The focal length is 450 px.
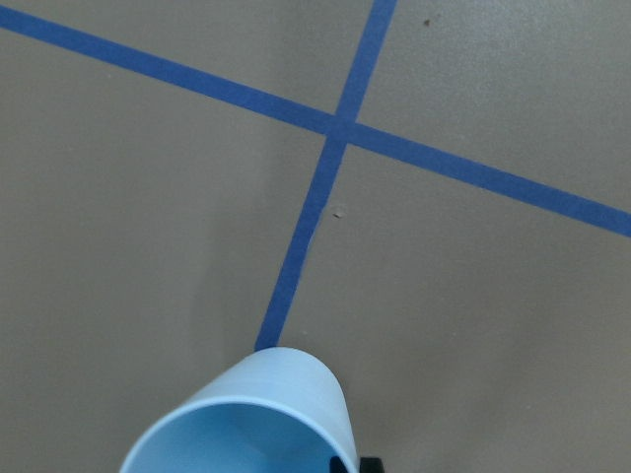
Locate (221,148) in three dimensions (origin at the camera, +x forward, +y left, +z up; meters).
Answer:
(0.212, 0.044, 0.040)

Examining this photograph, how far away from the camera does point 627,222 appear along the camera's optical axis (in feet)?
0.659

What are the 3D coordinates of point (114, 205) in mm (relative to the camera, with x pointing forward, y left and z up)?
(217, 96, 14)

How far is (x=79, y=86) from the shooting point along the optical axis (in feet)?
0.707

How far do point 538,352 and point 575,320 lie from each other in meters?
0.021

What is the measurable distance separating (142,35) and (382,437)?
219 millimetres

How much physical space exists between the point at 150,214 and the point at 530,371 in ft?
0.625

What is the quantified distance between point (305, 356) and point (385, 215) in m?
0.074

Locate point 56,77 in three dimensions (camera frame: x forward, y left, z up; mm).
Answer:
(216, 123, 75)

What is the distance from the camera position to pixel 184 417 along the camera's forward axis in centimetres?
17.6

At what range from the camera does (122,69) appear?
0.701 ft

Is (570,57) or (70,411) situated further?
(70,411)

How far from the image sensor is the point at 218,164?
0.697 ft

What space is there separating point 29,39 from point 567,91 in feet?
0.821

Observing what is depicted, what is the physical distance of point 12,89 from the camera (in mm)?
218

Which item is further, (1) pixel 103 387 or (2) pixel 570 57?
(1) pixel 103 387

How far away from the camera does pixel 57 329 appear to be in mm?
221

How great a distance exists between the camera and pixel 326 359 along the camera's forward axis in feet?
0.699

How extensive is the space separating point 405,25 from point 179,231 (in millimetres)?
140

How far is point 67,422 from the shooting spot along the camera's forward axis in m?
0.223
